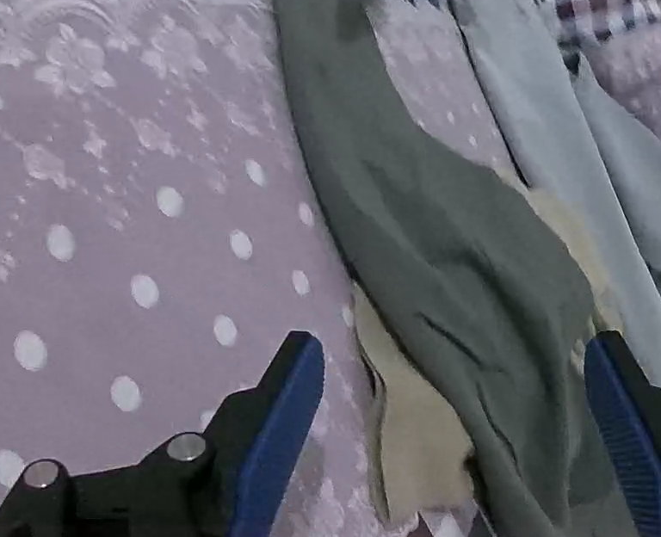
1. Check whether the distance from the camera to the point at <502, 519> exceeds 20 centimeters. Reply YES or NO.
YES
